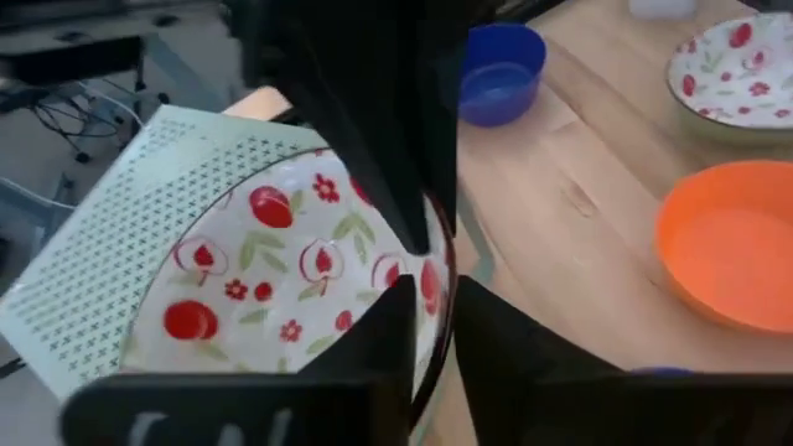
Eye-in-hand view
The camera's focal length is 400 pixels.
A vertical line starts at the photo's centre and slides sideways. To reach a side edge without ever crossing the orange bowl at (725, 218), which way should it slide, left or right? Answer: left
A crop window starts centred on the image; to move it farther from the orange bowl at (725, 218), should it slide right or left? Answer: left
